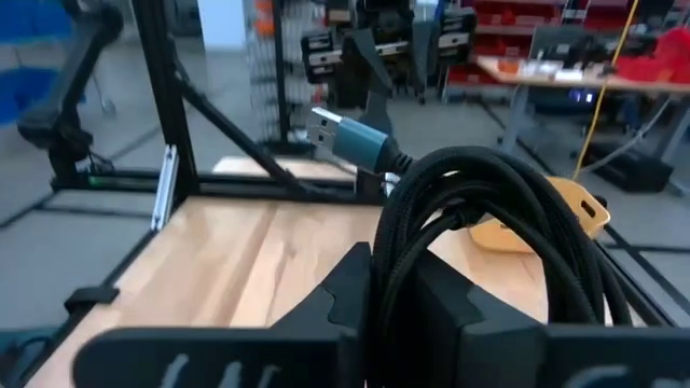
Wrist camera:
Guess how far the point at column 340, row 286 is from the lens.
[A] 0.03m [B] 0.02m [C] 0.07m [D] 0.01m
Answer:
[C]
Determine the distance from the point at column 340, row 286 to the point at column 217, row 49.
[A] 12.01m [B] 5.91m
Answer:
[B]
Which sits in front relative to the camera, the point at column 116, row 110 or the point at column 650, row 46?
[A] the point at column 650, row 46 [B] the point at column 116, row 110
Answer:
[A]
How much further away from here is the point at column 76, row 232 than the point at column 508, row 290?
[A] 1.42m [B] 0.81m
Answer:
[A]
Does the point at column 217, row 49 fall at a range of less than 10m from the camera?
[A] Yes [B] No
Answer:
[A]
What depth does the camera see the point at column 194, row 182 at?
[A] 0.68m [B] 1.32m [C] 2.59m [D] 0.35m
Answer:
[A]
